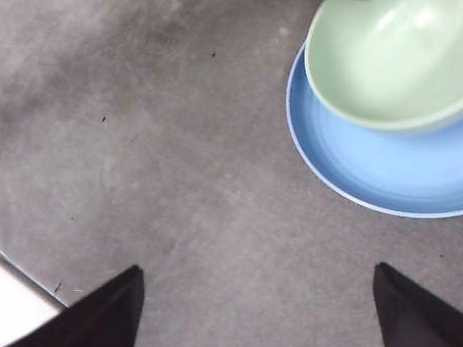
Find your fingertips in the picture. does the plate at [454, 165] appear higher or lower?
higher
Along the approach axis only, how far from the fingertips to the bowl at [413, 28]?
257 millimetres
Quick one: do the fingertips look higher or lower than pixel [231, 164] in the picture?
lower
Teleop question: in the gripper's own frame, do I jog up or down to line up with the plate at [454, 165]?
down
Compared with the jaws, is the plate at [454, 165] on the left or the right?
right
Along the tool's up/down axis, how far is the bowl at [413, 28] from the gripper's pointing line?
up: 45 millimetres
